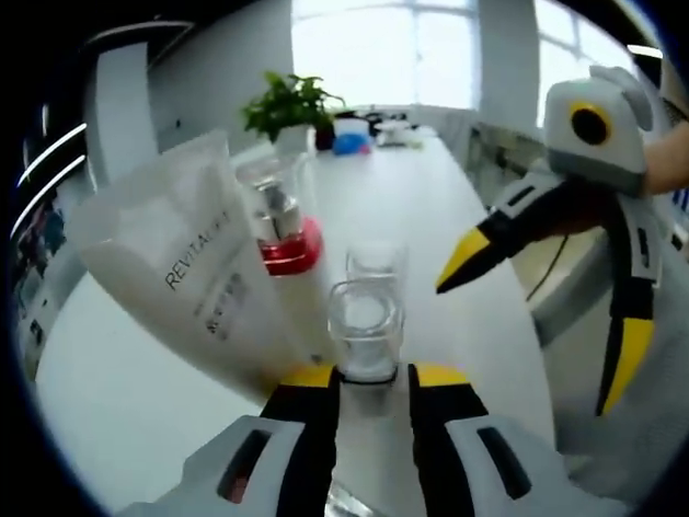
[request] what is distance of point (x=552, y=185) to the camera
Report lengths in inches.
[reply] ~4.0 in
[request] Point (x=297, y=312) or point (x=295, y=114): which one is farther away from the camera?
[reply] point (x=295, y=114)
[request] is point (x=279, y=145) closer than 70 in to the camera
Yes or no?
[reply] yes
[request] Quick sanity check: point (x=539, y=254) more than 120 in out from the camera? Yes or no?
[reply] no
